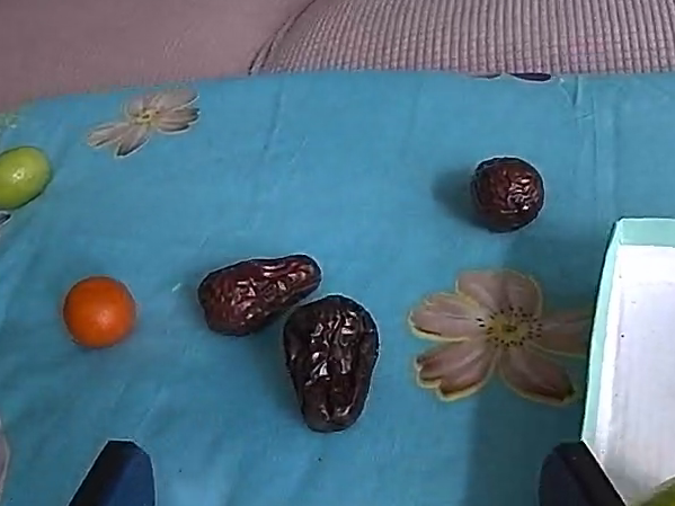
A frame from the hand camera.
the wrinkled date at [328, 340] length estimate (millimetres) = 48
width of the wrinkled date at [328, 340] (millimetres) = 34
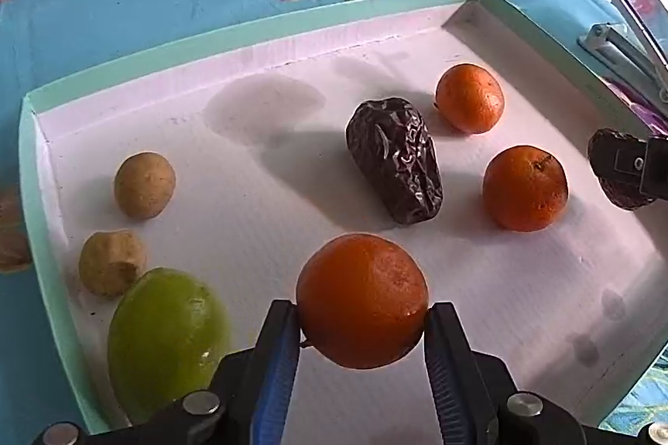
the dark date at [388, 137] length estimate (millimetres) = 54
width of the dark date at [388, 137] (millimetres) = 33
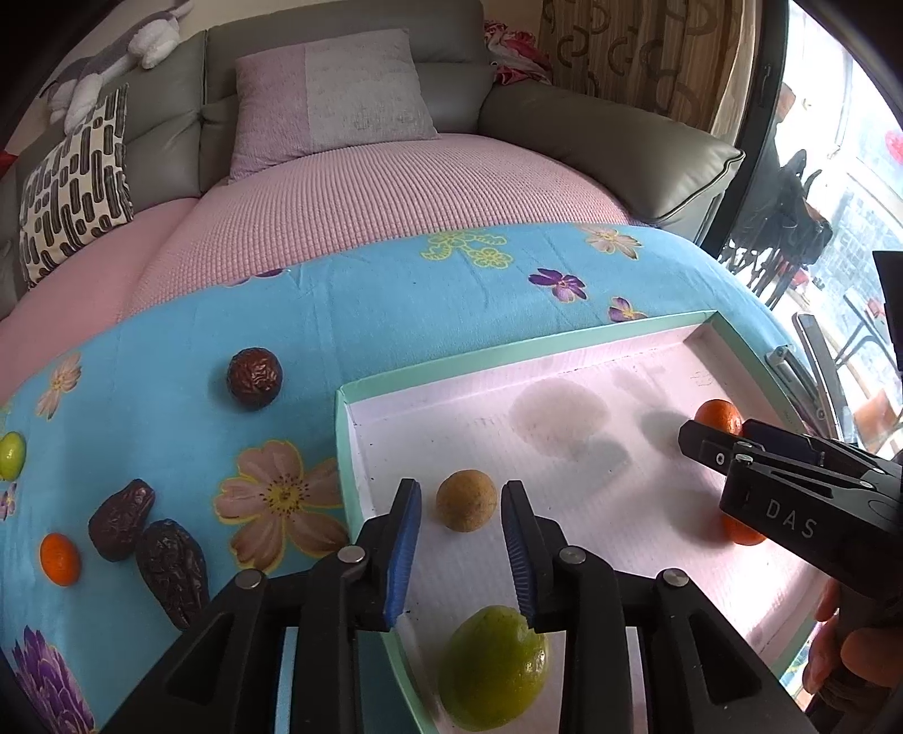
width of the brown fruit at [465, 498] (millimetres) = 26
